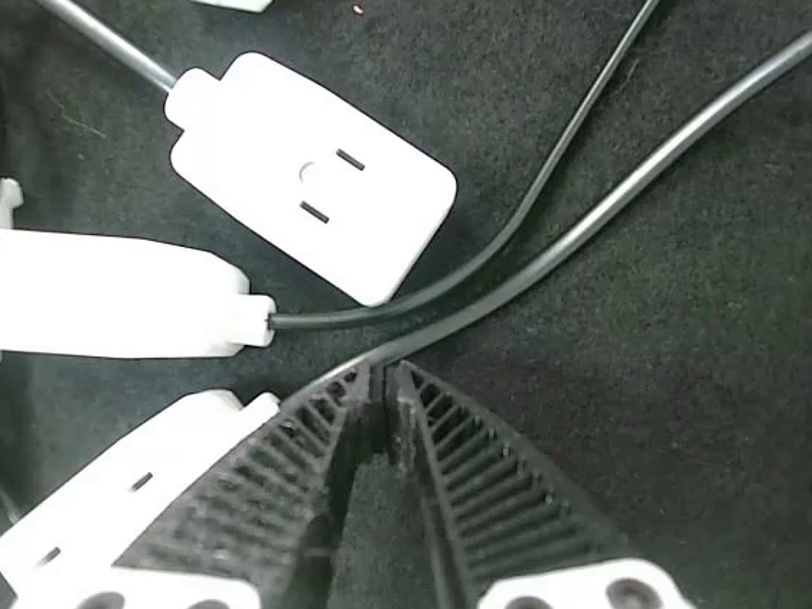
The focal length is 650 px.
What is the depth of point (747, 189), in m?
0.134
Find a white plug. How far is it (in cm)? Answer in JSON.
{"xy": [276, 147], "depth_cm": 12.2}
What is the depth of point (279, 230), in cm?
12.1
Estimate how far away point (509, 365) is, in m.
0.134
